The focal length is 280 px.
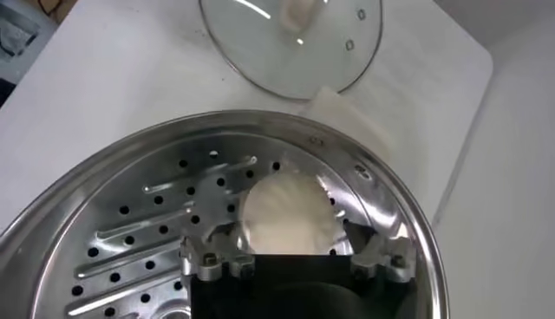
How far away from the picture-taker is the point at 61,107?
327 millimetres

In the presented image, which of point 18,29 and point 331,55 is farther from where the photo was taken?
point 18,29

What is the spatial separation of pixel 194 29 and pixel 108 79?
12.4cm

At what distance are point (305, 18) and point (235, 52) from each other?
0.10 metres

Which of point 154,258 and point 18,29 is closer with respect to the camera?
point 154,258

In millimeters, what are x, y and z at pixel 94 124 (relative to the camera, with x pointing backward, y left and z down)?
(-336, 223, -43)

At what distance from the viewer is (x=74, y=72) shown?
33.2 centimetres

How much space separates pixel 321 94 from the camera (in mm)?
413

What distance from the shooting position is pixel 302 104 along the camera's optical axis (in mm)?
409

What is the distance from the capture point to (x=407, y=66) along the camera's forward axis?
1.534ft

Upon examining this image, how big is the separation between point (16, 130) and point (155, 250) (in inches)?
9.11

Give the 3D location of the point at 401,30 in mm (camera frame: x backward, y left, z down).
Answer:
(-464, -198, -214)

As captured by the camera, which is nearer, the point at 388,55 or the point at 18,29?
the point at 388,55

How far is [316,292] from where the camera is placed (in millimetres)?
132

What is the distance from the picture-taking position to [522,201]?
1.247 feet

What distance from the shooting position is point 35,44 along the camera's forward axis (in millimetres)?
762

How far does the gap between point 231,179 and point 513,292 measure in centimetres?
36.5
